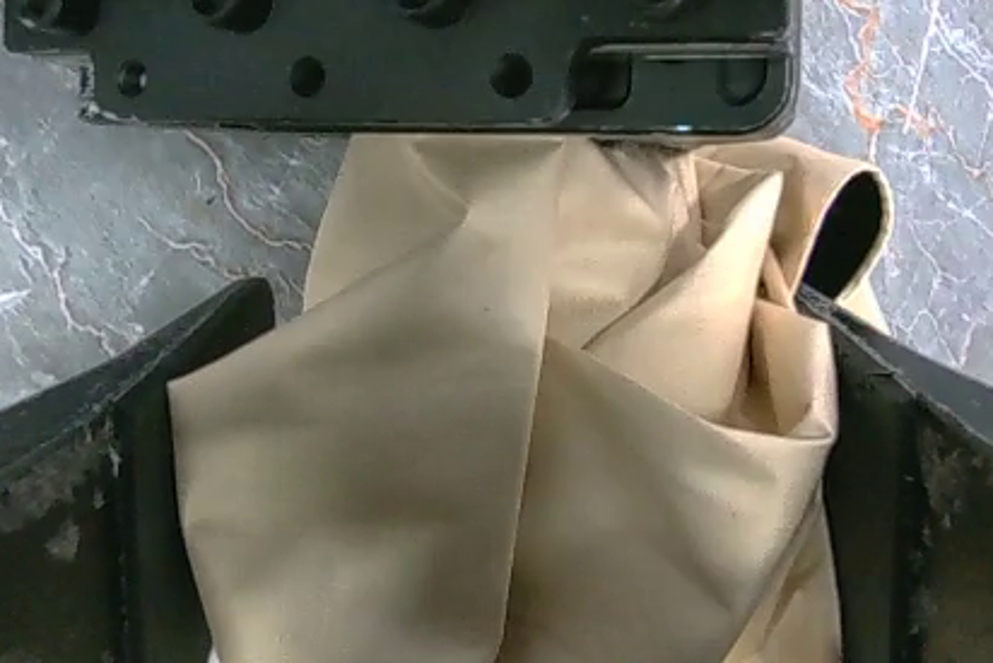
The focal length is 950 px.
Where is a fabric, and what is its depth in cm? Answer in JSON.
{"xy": [502, 497], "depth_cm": 10.7}
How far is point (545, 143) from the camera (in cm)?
11.8
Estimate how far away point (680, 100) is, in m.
0.088
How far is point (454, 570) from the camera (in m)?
0.107
